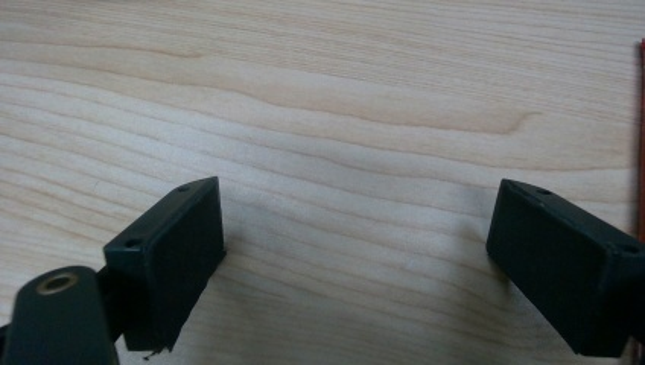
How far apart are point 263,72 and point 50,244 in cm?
9.4

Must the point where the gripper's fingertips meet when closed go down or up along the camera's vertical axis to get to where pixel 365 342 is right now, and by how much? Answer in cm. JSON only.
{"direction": "down", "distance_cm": 3.7}

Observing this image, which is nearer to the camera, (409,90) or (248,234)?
(248,234)

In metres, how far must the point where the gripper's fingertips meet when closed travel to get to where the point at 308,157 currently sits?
0.021

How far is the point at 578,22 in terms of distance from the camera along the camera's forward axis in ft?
0.486

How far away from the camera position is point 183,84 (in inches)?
5.21

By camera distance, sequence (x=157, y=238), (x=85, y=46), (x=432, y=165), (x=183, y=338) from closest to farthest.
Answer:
1. (x=157, y=238)
2. (x=183, y=338)
3. (x=432, y=165)
4. (x=85, y=46)

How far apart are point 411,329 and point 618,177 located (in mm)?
90

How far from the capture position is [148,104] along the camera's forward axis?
0.419 feet

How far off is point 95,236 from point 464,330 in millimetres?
114

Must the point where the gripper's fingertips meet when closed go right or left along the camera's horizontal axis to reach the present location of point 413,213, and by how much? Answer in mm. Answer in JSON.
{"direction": "right", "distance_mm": 20}

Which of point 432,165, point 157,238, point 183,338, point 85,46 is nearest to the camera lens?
point 157,238

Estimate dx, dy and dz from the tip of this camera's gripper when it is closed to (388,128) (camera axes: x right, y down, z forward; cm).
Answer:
(1.6, -2.6, 0.9)

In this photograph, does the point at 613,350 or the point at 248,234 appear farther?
the point at 248,234

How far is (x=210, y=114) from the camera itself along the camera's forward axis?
125 millimetres

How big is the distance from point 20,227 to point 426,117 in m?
0.142

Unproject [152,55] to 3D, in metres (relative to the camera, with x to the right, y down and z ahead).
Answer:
(-0.072, -0.054, 0.140)

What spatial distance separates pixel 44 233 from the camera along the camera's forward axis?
0.104 metres

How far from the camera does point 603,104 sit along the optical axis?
0.414 feet

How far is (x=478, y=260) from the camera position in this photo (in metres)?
0.099

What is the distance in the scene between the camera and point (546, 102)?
127 millimetres

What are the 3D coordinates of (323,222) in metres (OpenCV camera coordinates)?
(0.000, 0.013, 0.105)

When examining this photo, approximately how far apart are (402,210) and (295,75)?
70mm

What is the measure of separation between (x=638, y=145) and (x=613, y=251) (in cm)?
9.1

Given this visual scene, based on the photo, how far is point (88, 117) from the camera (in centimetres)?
12.5

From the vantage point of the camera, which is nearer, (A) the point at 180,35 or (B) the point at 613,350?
(B) the point at 613,350

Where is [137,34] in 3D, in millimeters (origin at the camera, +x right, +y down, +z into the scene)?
(-82, -66, 146)
